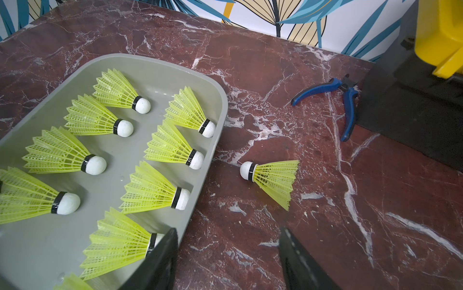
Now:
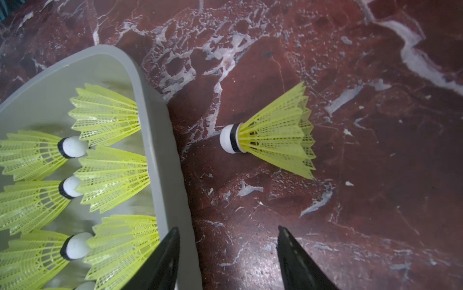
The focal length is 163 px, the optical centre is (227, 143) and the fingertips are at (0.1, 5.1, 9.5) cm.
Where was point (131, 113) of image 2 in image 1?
[200, 119]
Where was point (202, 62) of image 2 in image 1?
[250, 123]
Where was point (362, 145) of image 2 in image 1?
[309, 225]
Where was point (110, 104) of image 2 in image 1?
[194, 106]
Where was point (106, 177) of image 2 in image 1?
[169, 140]
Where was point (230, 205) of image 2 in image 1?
[220, 211]
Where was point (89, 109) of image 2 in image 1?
[184, 100]
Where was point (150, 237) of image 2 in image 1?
[160, 190]
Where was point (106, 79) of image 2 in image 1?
[195, 91]
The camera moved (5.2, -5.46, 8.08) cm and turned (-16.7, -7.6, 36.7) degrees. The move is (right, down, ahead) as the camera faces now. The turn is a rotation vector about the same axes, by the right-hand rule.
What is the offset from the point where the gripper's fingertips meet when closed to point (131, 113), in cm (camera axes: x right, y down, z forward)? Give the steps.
Match in image 1: (200, 119)
Lens distortion: small
Corrected for the turn = (200, 119) rotated by (16.7, 7.6, -36.7) degrees = (195, 87)
Parallax in x = 195 - 131 = 64 px
Pixels from centre = 195 - 227 = -32 px
Depth = (focal length × move right - pixels from centre × move ahead) / parallax = (163 × 5.2 - (-32) × 8.08) / 64 = (847.6 - (-258.56)) / 64 = 1106.16 / 64 = 17.3 cm
Right of the camera ≈ -10.2 cm
Down from the camera ≈ -2.9 cm
Offset = (right, down, depth) - fingertips = (-10.2, -2.9, 17.3) - (0.1, 5.1, 9.5) = (-10.3, -8.0, 7.8) cm
Between the fingers? no
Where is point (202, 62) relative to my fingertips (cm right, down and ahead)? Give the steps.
Match in image 1: (250, 123)
Lens distortion: small
Corrected for the turn = (250, 123) rotated by (16.7, 7.6, -36.7) degrees = (240, 55)
Parallax in x = 240 - 202 = 38 px
Pixels from centre = 240 - 227 = 13 px
Depth = (focal length × move right - pixels from centre × move ahead) / parallax = (163 × 5.2 - 13 × 8.08) / 38 = (847.6 - 105.04) / 38 = 742.56 / 38 = 19.5 cm
Right of the camera ≈ -3.0 cm
Down from the camera ≈ -9.1 cm
Offset = (right, down, depth) - fingertips = (-3.0, -9.1, 19.5) - (0.1, 5.1, 9.5) = (-3.1, -14.2, 10.0) cm
Between the fingers? no
